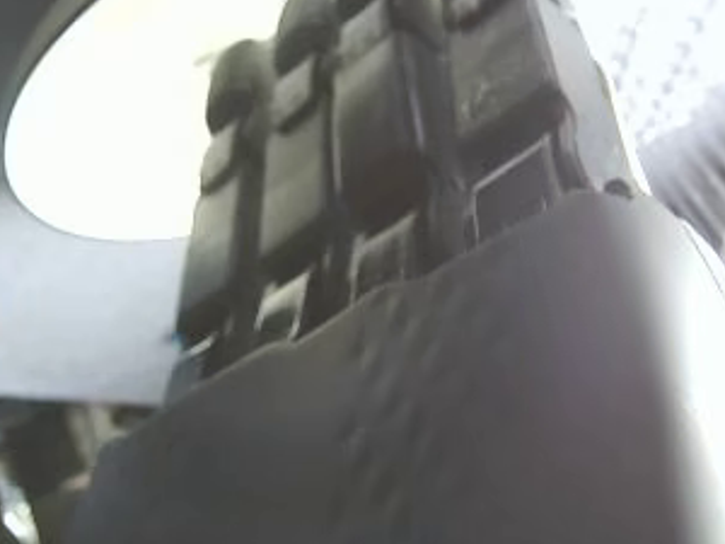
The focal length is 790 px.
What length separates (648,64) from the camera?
451mm

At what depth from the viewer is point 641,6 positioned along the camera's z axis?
376mm

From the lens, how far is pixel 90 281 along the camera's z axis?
0.391 metres

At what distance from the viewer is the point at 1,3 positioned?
0.189 m

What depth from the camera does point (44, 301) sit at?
386mm
